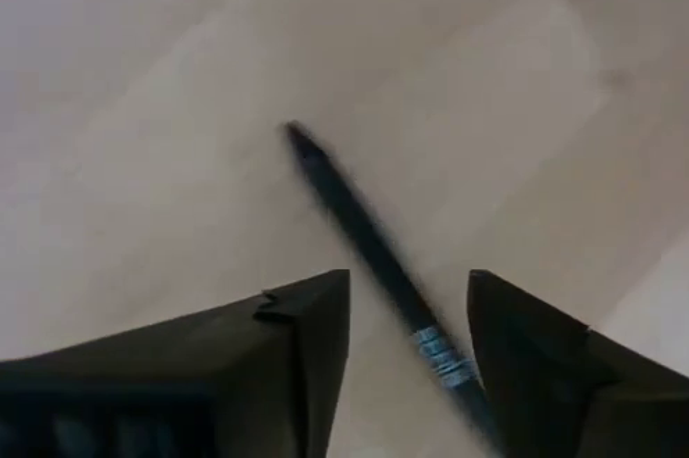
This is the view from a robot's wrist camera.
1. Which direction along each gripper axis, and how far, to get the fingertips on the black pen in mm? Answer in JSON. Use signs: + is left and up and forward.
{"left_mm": -18, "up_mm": -31, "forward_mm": 10}
